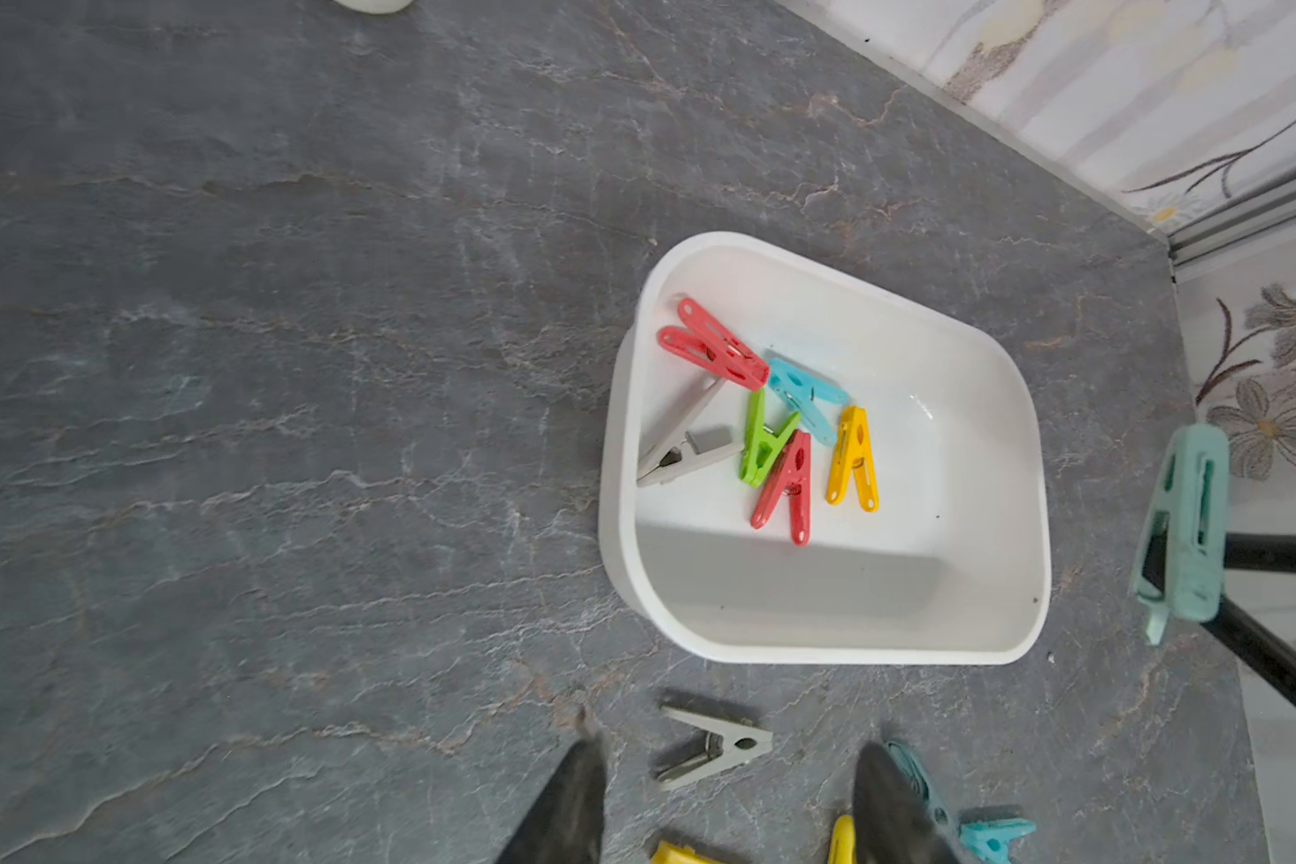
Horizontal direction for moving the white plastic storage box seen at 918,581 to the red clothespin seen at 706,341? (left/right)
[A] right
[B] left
B

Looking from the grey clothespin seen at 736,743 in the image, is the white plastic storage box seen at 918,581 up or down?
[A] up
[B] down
A

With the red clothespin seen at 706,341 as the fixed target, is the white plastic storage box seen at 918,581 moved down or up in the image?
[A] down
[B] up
B

